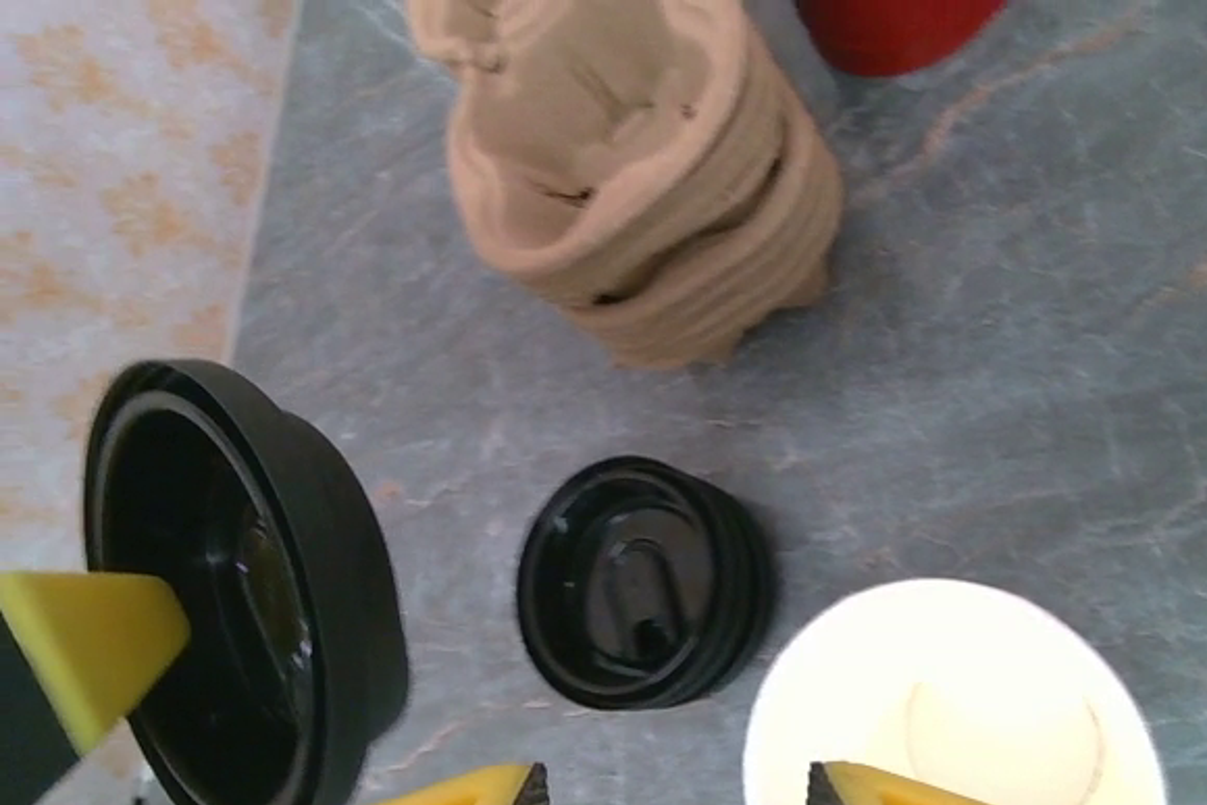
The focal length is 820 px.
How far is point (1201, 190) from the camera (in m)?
0.27
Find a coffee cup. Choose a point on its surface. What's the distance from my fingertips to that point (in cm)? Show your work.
Where the fingertips would meet: pixel (677, 798), depth ~ 9.3 cm
Coffee cup: pixel (954, 729), depth ~ 27.4 cm
Forward = object depth - fingertip depth = 27.4 - 9.3 = 18.1 cm
Right of the fingertips ~ 9.4 cm
Down from the fingertips ~ 4.5 cm
Distance = sqrt(forward**2 + right**2 + down**2) = sqrt(18.1**2 + 9.4**2 + 4.5**2) = 20.9 cm
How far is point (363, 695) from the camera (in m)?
0.13
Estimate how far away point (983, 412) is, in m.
0.29
